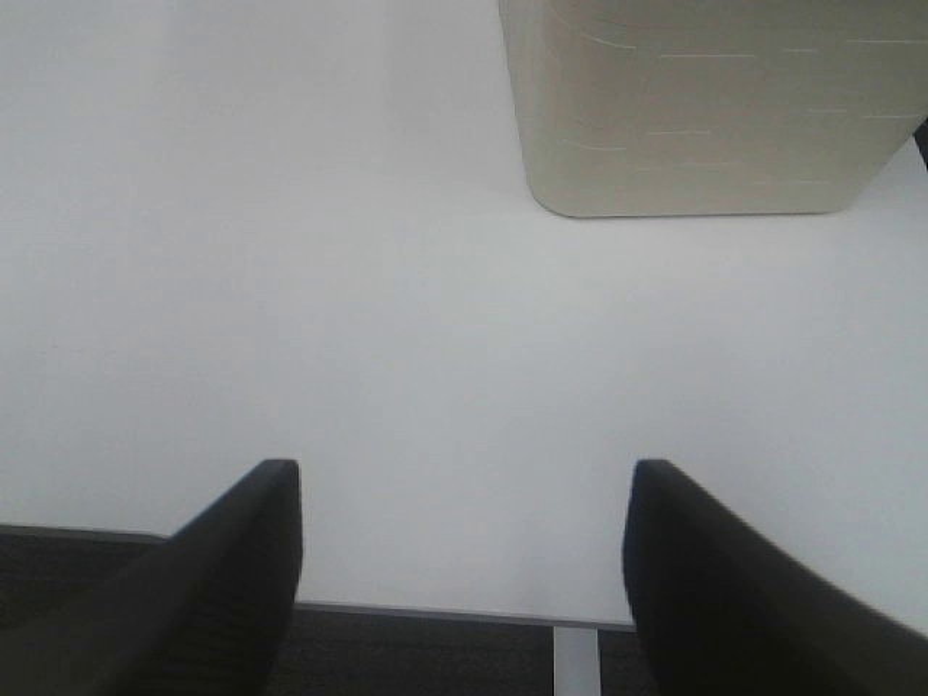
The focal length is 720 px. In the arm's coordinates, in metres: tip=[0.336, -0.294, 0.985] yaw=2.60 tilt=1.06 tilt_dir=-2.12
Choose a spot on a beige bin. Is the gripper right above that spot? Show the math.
Beige bin: at (661, 108)
Going straight down, the gripper lands: below the picture
Gap right in the picture ~ 0.107 m
Gap up in the picture ~ 0.270 m
Picture right, in the arm's axes = (cos(yaw), sin(yaw)) = (cos(2.60), sin(2.60)) = (-0.857, 0.516)
Picture up, in the arm's axes = (-sin(yaw), cos(yaw)) = (-0.516, -0.857)
Move = gap right * picture right + gap up * picture up = 0.107 * (-0.857, 0.516) + 0.270 * (-0.516, -0.857) = (-0.231, -0.176) m
New position = tip + move = (0.336, -0.294) + (-0.231, -0.176) = (0.105, -0.470) m
Length of the move = sqrt((-0.231)**2 + (-0.176)**2) = 0.290 m
Lined up (within 0.02 m)? 0.290 >= 0.02, so no
